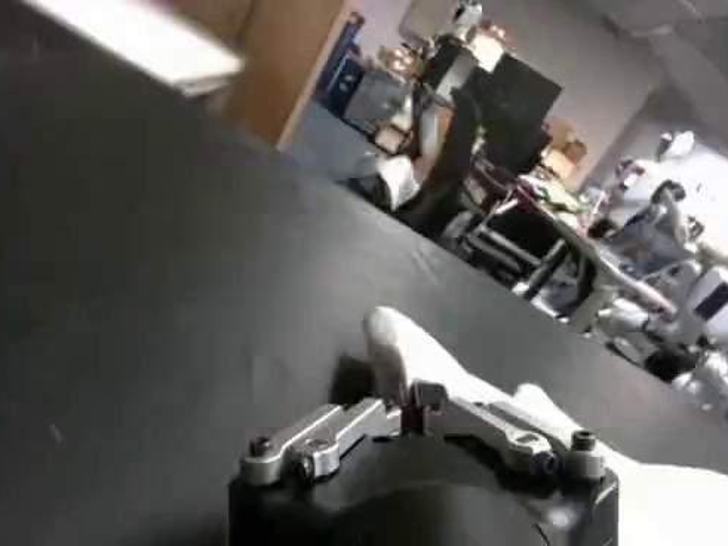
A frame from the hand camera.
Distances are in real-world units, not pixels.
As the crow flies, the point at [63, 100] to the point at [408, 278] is 0.306 m.
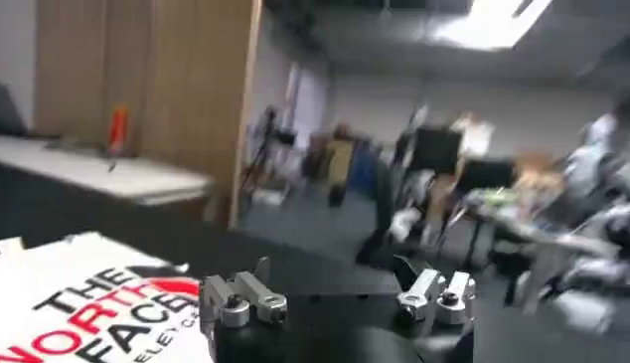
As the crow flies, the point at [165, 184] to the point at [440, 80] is 6.878 m.
